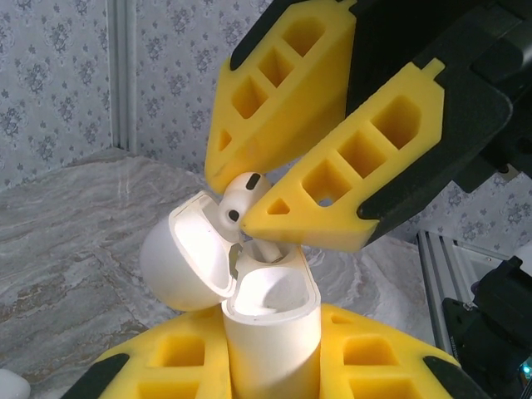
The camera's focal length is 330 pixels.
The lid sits 6.3 cm from the camera.
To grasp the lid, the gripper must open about 2.1 cm.
